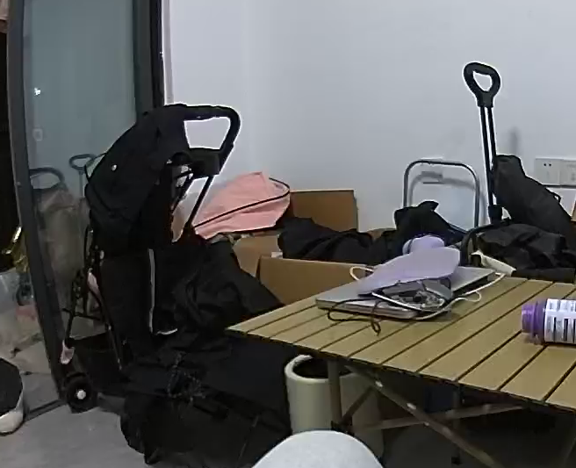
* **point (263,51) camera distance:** 227.9 centimetres
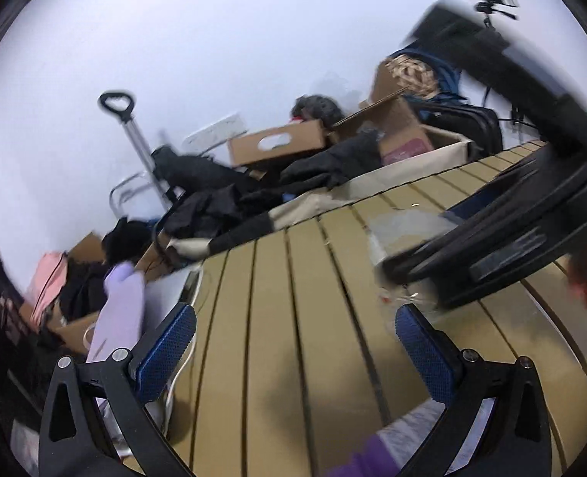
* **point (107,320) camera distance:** 25.7 centimetres
